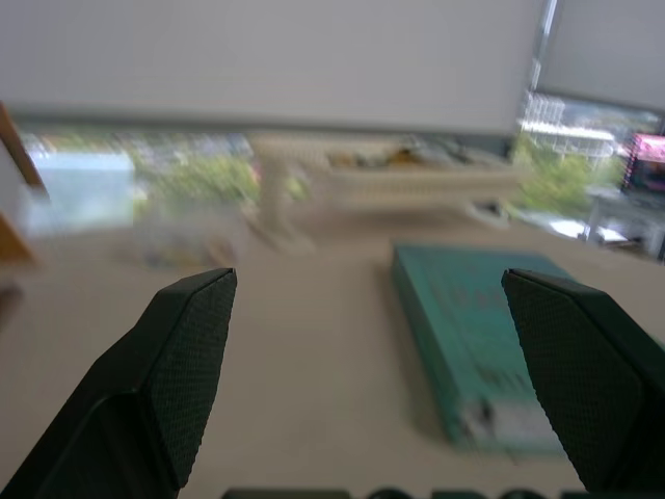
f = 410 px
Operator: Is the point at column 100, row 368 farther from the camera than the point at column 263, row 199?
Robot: no
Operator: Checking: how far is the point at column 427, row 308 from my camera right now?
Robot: Maybe 27 centimeters.
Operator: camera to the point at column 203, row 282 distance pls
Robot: Close to 9 centimeters.
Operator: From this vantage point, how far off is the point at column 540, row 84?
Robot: The point at column 540, row 84 sits about 117 centimeters away.
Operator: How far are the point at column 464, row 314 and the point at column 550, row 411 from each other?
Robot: Just about 19 centimeters.
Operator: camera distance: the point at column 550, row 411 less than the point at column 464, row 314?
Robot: yes
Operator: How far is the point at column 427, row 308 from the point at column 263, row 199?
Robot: It comes to 29 centimeters.
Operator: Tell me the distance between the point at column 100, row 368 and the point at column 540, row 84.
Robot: Roughly 138 centimeters.
